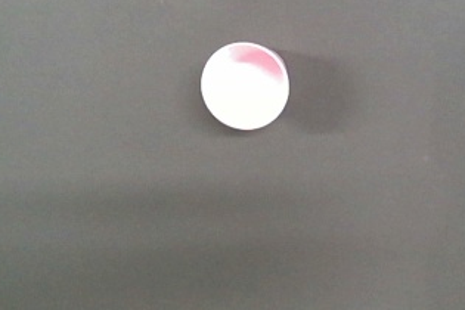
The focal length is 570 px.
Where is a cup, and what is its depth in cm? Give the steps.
Position in the image: (247, 84)
Edge pixels: (200, 86), (288, 86)
Span in the image = 288 − 200 = 88 px
Real span ≈ 8.4 cm
Depth = focal length × real span / span in the image = 570 × 8.4 / 88 = 54.4 cm
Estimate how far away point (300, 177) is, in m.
0.603
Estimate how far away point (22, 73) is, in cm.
59.7
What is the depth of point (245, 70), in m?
0.553
